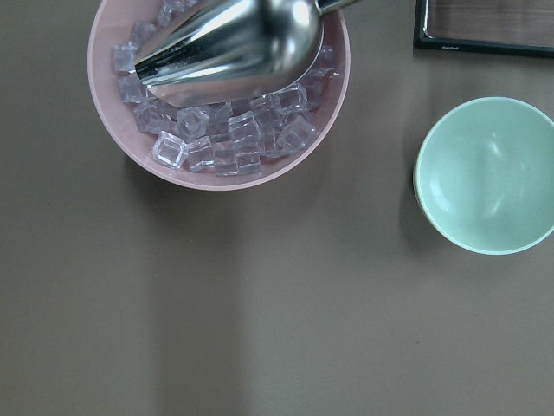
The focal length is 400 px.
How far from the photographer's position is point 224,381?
1.286 feet

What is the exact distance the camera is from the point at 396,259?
1.286 ft

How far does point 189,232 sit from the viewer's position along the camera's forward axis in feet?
1.295

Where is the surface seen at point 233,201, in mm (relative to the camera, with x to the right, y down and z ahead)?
(-44, -5, 395)

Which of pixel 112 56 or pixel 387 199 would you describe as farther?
pixel 387 199

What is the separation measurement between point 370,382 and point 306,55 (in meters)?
0.307

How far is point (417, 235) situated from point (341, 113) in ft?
0.464

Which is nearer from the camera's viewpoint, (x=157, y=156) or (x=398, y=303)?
(x=157, y=156)

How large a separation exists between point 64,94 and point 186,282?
8.75 inches

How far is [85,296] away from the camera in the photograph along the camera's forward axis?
1.295 feet

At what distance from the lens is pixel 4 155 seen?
39.7 centimetres

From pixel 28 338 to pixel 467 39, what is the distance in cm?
52.0

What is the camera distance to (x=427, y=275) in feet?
1.284

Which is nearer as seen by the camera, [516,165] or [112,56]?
[112,56]

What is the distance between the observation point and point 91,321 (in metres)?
0.394

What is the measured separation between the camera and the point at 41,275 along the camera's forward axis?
0.395 m

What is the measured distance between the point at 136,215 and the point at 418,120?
0.963 feet

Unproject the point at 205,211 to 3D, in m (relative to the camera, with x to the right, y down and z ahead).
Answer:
(-0.072, 0.005, 0.395)

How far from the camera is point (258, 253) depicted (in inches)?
15.50

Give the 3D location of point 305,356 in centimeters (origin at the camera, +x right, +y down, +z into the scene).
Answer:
(2.6, 14.6, 39.1)

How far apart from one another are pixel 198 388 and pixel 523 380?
1.040 ft
